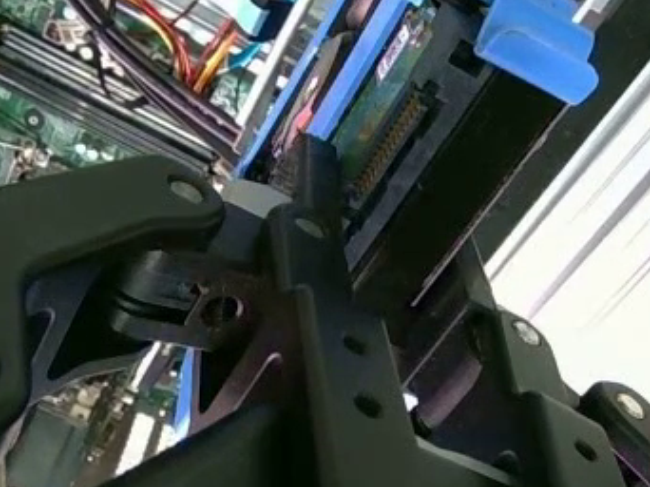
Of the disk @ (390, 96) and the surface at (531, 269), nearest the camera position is the disk @ (390, 96).
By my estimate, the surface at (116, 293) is 104mm from the camera.
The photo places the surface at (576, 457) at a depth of 90mm.
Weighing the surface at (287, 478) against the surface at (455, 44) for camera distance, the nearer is the surface at (287, 478).
